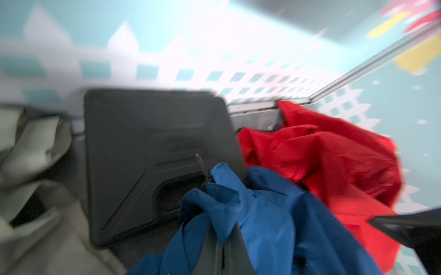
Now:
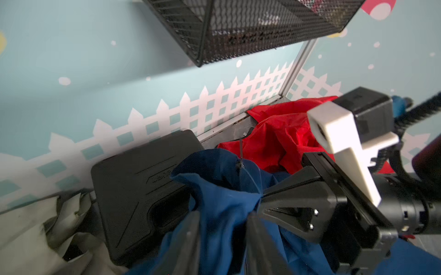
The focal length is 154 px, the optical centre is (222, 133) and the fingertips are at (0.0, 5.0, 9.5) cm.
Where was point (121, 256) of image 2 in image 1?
[107, 243]
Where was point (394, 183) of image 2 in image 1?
out of view
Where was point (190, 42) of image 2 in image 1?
out of view
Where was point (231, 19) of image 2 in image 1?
out of view
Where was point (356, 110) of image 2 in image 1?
out of view
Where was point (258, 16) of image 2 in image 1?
out of view
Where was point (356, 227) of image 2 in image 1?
out of view
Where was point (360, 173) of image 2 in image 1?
out of view
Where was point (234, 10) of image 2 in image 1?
out of view
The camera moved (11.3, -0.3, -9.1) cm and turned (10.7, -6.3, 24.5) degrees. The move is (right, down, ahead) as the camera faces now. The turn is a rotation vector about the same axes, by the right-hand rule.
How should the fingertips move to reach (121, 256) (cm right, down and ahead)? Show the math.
Match in image 1: (107, 243)
Lens distortion: small
With the camera's turn undone = (107, 243) rotated by (-10.7, 6.3, -24.5) degrees = (179, 327)
Disparity in y = 327 - 256 = 71 px
Pixels from centre = 327 - 133 = 194 px
Depth = (focal length * move down - pixels from centre * move ahead) / disparity = (154 * (-0.3) - 194 * (-9.1)) / 71 = (-46.2 - (-1765.4)) / 71 = 1719.2 / 71 = 24.2 cm
Right of the camera: about -15.9 cm
Down from the camera: about 18.2 cm
Offset = (right, down, depth) - fingertips = (-15.9, 18.2, 24.2) - (0.0, 5.0, 9.5) = (-15.9, 13.2, 14.7) cm
Between the fingers? no
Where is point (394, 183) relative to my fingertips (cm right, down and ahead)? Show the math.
Match in image 1: out of view, so can't triangulate
Depth: about 15.3 cm
Right of the camera: about 17.2 cm
Down from the camera: about 4.7 cm
Offset = (right, down, depth) - fingertips = (17.2, 4.7, 15.3) - (0.0, 5.0, 9.5) = (17.2, -0.3, 5.8) cm
Between the fingers? no
